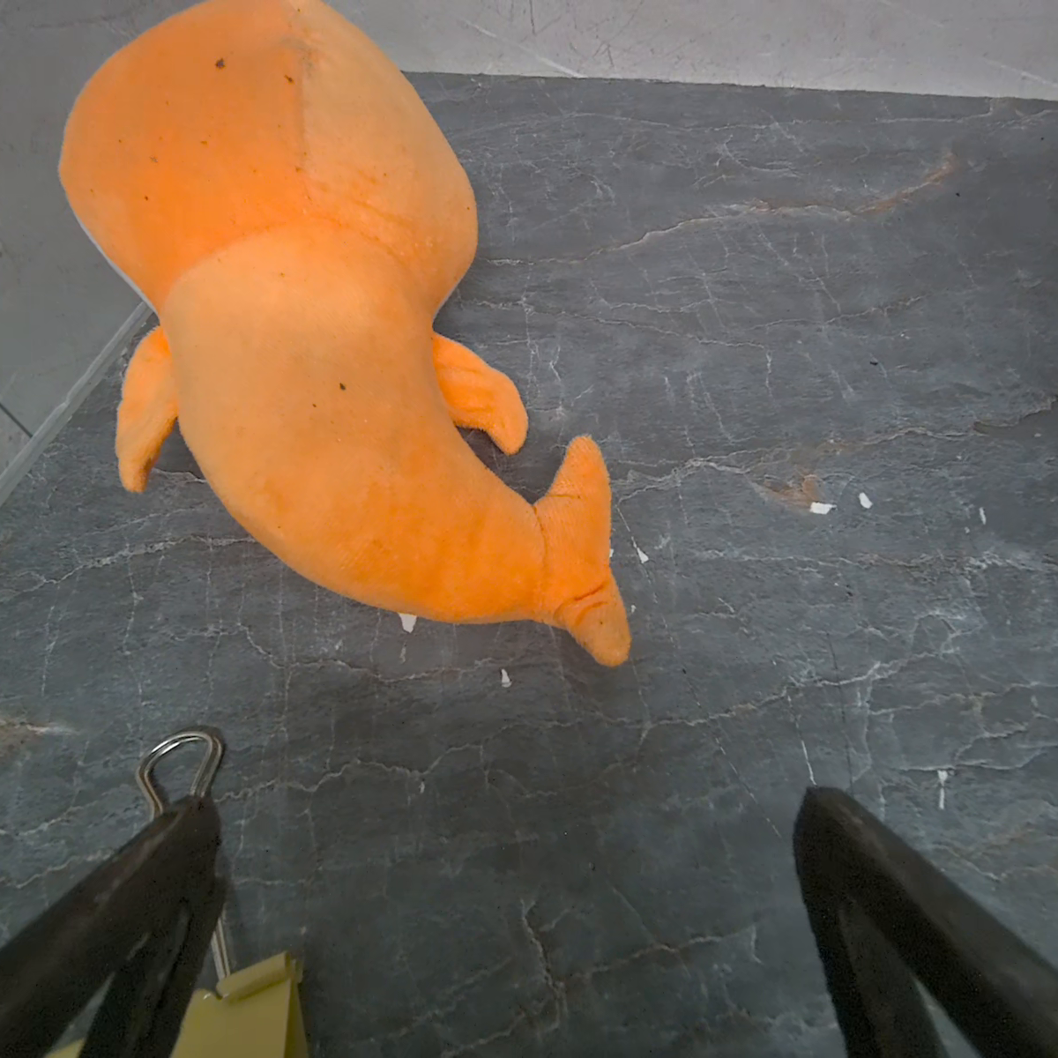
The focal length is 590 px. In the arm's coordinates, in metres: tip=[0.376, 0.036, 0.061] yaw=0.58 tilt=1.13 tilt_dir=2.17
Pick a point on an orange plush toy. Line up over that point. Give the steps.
Orange plush toy: pixel (323, 368)
Spot straight below the gripper: (519, 885)
Error right in the picture ≈ -0.045 m
Error up in the picture ≈ 0.098 m
Picture right, in the arm's axes = (cos(yaw), sin(yaw)) = (cos(0.58), sin(0.58)) = (0.836, 0.548)
Picture up, in the arm's axes = (-sin(yaw), cos(yaw)) = (-0.548, 0.836)
Move = error right × picture right + error up × picture up = -0.045 × (0.836, 0.548) + 0.098 × (-0.548, 0.836) = (-0.091, 0.057) m
Target = tip + move = (0.376, 0.036) + (-0.091, 0.057) = (0.285, 0.093) m
Distance to move = √((-0.091)² + 0.057²) = 0.107 m
Lined up already (within 0.02 m)? 0.107 ≥ 0.02, so no
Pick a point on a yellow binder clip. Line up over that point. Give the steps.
Yellow binder clip: pixel (252, 1007)
Spot straight below the gripper: (519, 885)
Error right in the picture ≈ -0.053 m
Error up in the picture ≈ -0.019 m
Picture right, in the arm's axes = (cos(yaw), sin(yaw)) = (cos(0.58), sin(0.58)) = (0.836, 0.548)
Picture up, in the arm's axes = (-sin(yaw), cos(yaw)) = (-0.548, 0.836)
Move = error right × picture right + error up × picture up = -0.053 × (0.836, 0.548) + (-0.019) × (-0.548, 0.836) = (-0.034, -0.045) m
Target = tip + move = (0.376, 0.036) + (-0.034, -0.045) = (0.342, -0.009) m
Distance to move = √((-0.034)² + (-0.045)²) = 0.056 m
Lined up already (within 0.02 m)? 0.056 ≥ 0.02, so no
